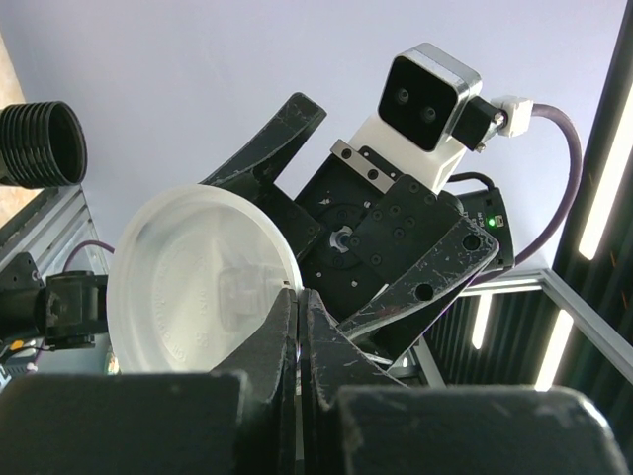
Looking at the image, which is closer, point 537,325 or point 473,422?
point 473,422

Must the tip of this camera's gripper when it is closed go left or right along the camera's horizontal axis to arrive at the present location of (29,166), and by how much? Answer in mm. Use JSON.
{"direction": "left", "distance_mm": 280}

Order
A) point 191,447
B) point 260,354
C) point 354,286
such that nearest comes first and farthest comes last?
point 191,447, point 260,354, point 354,286

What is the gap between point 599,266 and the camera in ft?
8.047

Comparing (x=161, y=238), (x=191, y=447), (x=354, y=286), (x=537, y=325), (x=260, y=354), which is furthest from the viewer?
(x=537, y=325)

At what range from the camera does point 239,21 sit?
0.650 metres

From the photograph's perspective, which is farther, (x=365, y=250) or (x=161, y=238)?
(x=365, y=250)

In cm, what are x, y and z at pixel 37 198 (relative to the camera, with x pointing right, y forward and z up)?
(-42.3, 62.3, 5.9)

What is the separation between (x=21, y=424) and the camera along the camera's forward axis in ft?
0.097

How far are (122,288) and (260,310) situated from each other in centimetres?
5.7

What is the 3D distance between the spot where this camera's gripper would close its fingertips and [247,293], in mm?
23

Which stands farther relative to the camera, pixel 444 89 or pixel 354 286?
pixel 354 286

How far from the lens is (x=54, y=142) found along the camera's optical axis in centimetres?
44.6

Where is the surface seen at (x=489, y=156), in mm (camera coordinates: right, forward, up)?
(319, 804, 149)

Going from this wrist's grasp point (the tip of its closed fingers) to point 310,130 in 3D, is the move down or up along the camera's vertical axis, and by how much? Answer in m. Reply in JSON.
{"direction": "up", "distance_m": 0.080}

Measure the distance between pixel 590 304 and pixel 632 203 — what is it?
2.239ft

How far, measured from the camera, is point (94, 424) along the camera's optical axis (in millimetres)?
30

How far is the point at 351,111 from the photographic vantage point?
2.423 ft

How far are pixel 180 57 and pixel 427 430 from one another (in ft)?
2.418

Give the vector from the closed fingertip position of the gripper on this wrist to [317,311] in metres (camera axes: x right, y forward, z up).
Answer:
(0.007, -0.035, 0.000)

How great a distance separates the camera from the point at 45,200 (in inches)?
25.51

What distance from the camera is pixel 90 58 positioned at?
2.136ft

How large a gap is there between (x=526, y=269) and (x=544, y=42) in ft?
1.458

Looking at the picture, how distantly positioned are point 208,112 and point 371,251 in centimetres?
57.4

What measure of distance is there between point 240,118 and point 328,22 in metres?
0.208

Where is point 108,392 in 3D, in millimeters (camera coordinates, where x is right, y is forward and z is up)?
(-16, 31, -12)

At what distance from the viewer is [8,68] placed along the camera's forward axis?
56.6cm
